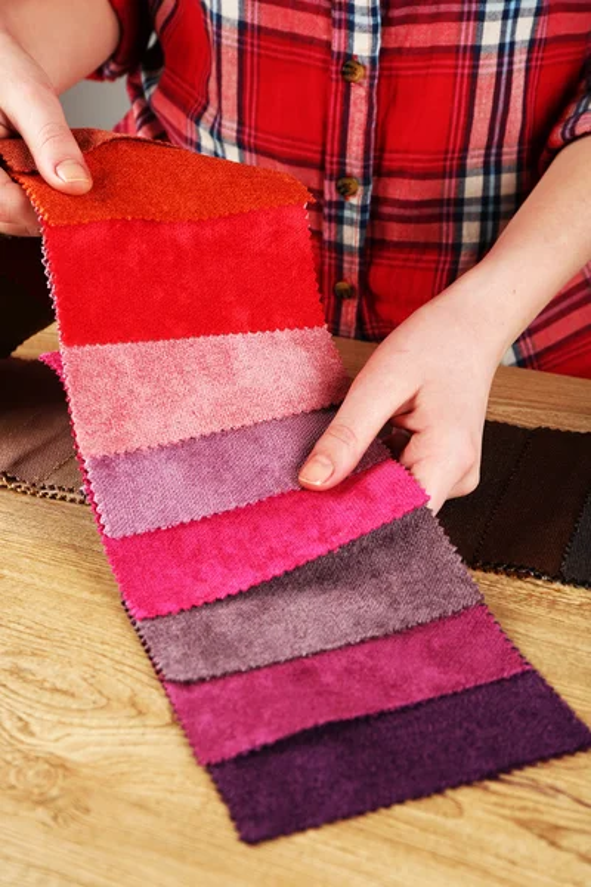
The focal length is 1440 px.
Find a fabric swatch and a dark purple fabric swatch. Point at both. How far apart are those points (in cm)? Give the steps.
Fabric swatch: at (343, 683), depth ~ 61.0 cm
Dark purple fabric swatch: at (319, 605), depth ~ 64.5 cm
Difference across the image ~ 3.1 cm
Depth difference = 64.5 - 61.0 = 3.5 cm
Total distance = sqrt(difference across the image**2 + depth difference**2) = sqrt(3.1**2 + 3.5**2) = 4.7 cm
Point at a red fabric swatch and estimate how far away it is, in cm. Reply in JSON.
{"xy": [183, 277], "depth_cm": 74.4}
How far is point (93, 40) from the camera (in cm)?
94.3
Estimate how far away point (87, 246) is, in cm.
72.6
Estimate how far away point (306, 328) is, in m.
0.763
